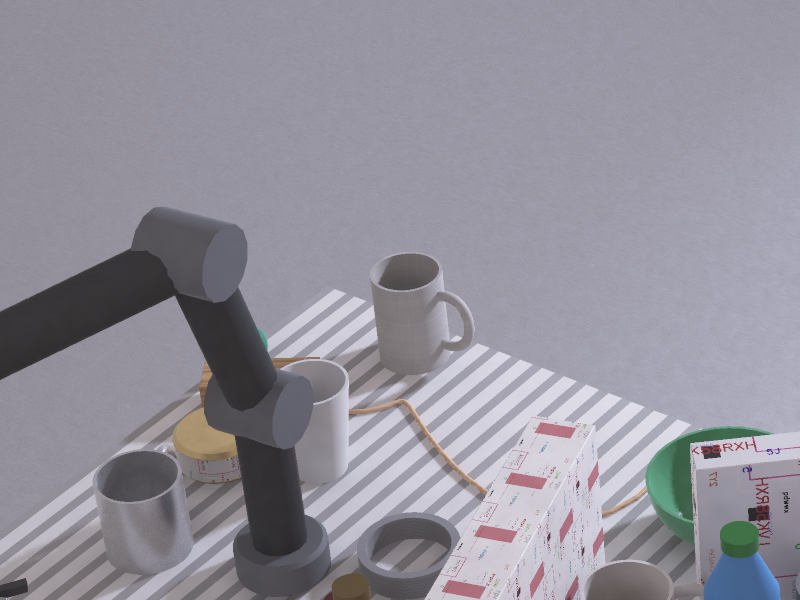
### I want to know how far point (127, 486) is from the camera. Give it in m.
2.60 meters.

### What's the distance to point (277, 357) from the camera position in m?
2.83 meters.

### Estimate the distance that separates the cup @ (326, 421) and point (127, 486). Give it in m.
0.19 meters.

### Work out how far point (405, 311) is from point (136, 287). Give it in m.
0.50 meters.

